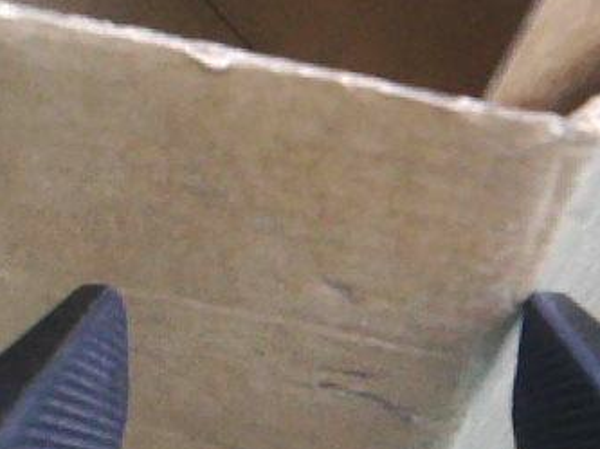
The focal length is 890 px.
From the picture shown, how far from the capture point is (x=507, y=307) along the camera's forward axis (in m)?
0.121

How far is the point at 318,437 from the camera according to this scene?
0.148 m

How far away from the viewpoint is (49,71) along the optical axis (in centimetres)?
10.9

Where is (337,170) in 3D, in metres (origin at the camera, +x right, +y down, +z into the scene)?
(0.005, -0.007, 0.110)

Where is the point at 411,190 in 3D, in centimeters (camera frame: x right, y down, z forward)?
(1.4, -0.4, 11.0)

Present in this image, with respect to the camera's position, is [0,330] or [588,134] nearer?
[588,134]

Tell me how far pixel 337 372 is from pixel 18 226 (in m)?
0.051

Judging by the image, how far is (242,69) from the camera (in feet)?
0.337

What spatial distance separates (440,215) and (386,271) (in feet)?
0.041

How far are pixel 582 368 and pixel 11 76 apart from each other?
0.076m

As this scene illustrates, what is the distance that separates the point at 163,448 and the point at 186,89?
75 mm

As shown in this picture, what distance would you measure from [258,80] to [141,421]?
0.242ft

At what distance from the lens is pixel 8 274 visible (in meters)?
0.137

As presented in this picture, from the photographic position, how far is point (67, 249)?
13.0 centimetres

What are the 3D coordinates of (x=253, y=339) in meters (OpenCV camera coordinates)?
(-0.007, 0.017, 0.135)

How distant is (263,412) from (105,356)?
4.0 centimetres

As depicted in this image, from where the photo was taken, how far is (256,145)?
0.361 ft

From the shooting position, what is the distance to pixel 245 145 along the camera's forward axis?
0.110 m

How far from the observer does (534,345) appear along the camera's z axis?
0.114 m

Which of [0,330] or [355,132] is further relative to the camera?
[0,330]
